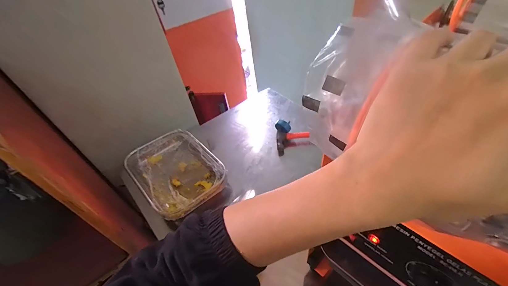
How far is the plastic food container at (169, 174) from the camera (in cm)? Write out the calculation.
Edges: (154, 139), (201, 204)
Physical span ≈ 25.0 cm
Span in the image = √((201 - 154)² + (204 - 139)²) = 80 px
Focal length ≈ 240 px
Distance from the camera = focal length · physical span / span in the image = 240 · 25.0 / 80 = 75.0 cm
